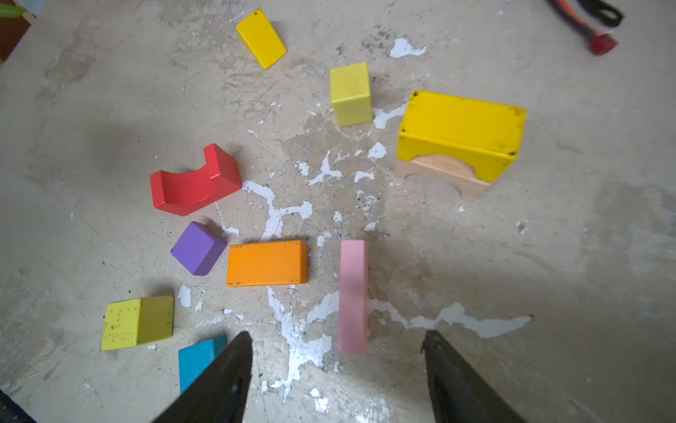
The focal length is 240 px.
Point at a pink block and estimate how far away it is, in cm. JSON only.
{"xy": [353, 293], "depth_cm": 14.2}
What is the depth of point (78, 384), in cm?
19.4
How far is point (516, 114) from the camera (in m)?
0.119
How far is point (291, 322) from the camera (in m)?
0.173
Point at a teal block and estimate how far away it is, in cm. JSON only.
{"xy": [199, 360], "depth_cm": 16.4}
